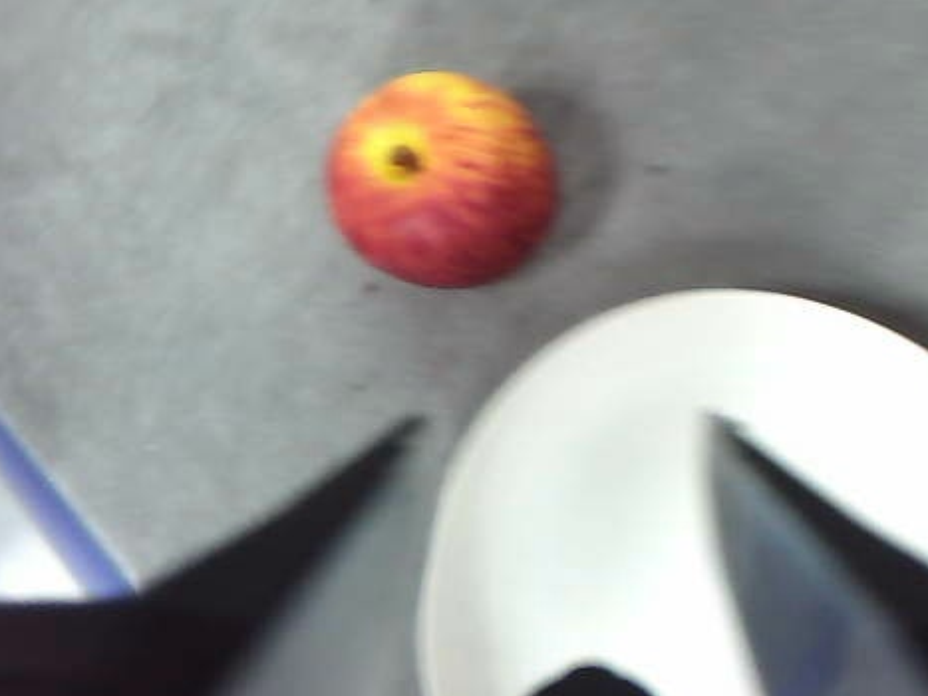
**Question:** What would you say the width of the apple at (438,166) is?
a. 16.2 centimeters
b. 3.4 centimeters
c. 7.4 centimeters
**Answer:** c. 7.4 centimeters

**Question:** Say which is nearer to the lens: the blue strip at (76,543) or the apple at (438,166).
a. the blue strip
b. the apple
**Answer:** b. the apple

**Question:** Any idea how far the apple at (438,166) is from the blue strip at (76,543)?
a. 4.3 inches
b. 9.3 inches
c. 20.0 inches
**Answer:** b. 9.3 inches

